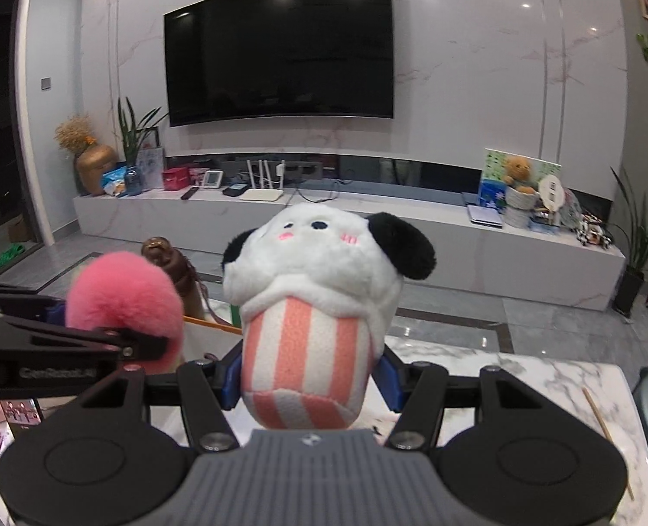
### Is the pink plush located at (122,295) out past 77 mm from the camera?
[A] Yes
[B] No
A

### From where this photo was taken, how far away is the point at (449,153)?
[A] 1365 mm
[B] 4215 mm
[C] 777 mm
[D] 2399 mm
A

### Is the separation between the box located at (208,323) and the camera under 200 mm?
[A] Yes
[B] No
B

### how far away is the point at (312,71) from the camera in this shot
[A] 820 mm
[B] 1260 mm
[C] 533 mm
B

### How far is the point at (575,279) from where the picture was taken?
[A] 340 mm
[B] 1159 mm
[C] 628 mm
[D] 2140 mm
B

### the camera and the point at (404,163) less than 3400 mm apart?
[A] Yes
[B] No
A

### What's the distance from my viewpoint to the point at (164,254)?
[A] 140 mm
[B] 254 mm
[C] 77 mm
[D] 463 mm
D

